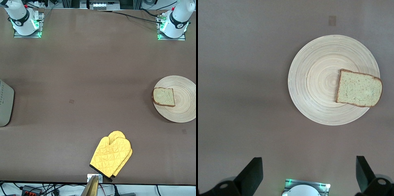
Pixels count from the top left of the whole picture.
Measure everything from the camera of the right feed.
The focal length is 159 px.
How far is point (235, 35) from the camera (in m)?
0.511
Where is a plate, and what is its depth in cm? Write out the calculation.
Pixel: (314, 82)
Edge pixels: (317, 122), (347, 37)
Size in the image = sqrt((347 - 317)^2 + (122 - 37)^2) = 90 px
True size: about 29.8 cm
Depth = focal length * true size / size in the image = 159 * 29.8 / 90 = 52.6 cm
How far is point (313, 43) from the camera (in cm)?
48.7
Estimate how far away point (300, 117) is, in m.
0.597
